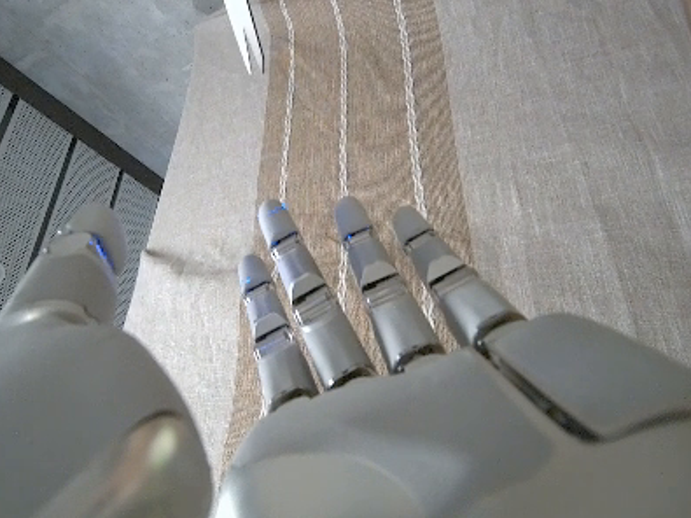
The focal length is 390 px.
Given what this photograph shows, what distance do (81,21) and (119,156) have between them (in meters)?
0.527

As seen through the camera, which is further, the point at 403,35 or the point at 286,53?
the point at 286,53

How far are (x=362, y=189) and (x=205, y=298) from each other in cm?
28.8

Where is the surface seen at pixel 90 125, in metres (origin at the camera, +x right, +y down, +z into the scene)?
(-0.950, -0.456, 1.378)

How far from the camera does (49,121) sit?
124.7 centimetres

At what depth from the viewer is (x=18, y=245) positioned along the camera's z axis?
3.636 feet

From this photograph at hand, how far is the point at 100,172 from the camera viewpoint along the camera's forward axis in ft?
4.586

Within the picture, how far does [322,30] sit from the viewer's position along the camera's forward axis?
75.4 cm

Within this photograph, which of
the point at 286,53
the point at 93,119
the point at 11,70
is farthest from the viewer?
the point at 93,119

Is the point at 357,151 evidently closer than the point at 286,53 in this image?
Yes

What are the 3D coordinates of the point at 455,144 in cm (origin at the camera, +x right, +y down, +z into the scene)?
(14.4, -13.9, 54.8)

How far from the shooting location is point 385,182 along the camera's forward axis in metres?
0.570

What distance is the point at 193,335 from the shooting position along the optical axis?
583 millimetres

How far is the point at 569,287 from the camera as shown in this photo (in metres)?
0.429

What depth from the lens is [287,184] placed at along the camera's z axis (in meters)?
0.644

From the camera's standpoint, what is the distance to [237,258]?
0.616 meters

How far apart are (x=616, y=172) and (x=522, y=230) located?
4.20 inches

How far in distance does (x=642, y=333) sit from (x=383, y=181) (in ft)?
1.084

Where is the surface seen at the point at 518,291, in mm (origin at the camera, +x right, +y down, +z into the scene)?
(185, 34, 445)

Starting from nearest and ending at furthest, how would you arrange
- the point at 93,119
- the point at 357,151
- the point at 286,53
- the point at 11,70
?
the point at 357,151, the point at 286,53, the point at 11,70, the point at 93,119

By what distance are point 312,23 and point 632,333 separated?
699mm

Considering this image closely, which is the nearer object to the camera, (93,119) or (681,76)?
(681,76)

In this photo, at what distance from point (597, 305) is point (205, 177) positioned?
64.0 cm
